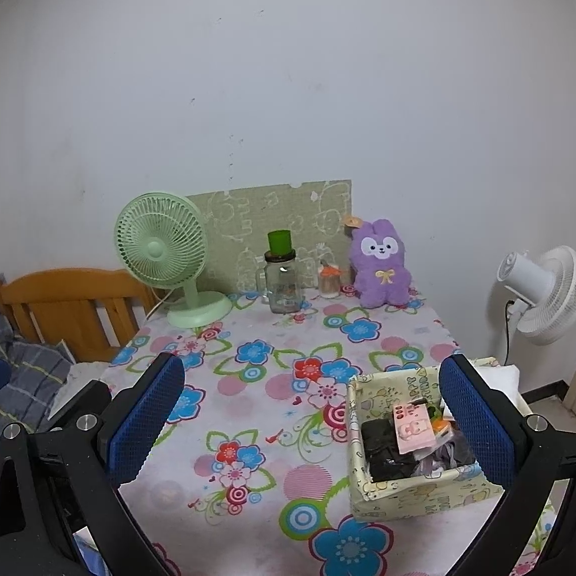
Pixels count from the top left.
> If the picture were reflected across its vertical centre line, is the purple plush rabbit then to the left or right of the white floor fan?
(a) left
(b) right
(b) right
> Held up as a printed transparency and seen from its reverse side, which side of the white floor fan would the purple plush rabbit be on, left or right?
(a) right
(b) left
(a) right
